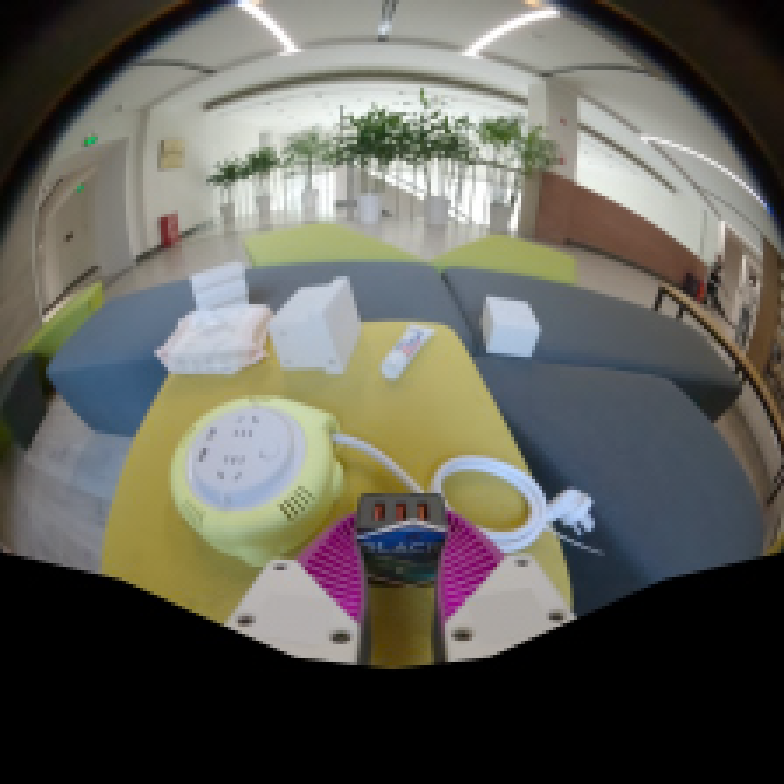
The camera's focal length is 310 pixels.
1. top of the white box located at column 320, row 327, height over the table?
8 cm
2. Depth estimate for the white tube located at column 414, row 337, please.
38 cm
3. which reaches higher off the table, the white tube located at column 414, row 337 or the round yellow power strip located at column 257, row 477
the round yellow power strip
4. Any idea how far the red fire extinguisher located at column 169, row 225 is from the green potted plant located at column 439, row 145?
420 cm
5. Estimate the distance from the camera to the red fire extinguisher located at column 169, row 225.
330 cm
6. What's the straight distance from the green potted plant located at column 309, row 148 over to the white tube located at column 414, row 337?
597 cm
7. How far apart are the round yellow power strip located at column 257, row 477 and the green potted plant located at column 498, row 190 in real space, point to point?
504 cm
